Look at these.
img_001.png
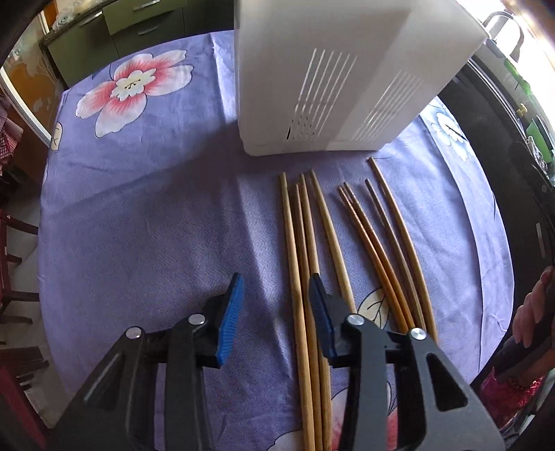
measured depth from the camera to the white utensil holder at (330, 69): 8.3 cm
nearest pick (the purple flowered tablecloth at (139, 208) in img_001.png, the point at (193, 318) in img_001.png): the point at (193, 318) in img_001.png
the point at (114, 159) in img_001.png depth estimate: 14.4 cm
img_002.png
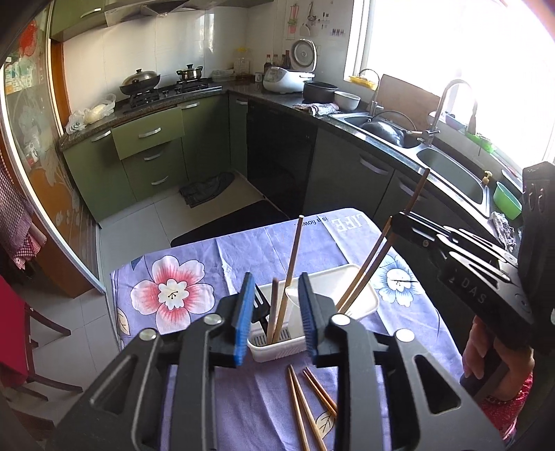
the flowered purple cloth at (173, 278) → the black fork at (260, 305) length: 24.7 cm
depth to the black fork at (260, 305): 21.6 cm
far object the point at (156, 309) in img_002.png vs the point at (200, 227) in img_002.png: the point at (200, 227) in img_002.png
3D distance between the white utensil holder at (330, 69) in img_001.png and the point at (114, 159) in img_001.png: 18.2 cm
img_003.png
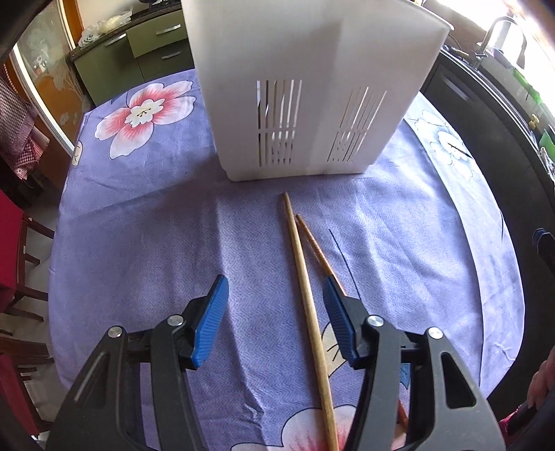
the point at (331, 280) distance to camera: 10.8 cm
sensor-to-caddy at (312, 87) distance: 9.7 cm
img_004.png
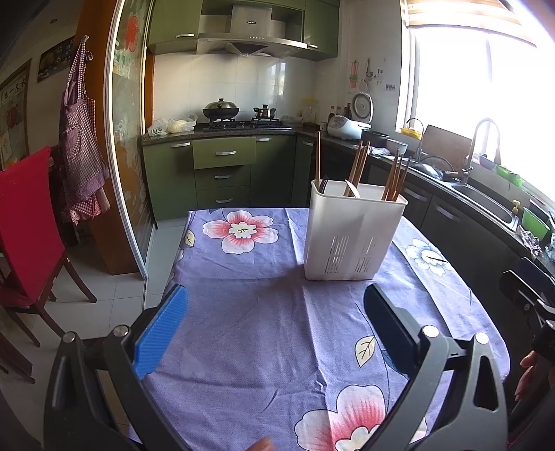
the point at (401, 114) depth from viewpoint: 130.3 cm
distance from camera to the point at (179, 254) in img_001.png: 13.2 cm
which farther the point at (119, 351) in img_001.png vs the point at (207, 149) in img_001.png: the point at (207, 149) in img_001.png
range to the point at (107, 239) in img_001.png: 12.6 cm
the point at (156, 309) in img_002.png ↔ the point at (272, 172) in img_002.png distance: 116.9 cm
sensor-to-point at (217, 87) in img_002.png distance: 130.9 cm
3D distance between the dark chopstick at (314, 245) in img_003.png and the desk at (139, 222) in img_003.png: 15.1 cm
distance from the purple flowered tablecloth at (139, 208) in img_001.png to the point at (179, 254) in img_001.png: 5.0 cm
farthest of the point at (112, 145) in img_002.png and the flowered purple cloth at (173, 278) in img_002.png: the point at (112, 145) in img_002.png
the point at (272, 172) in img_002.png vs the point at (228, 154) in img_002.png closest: the point at (272, 172) in img_002.png
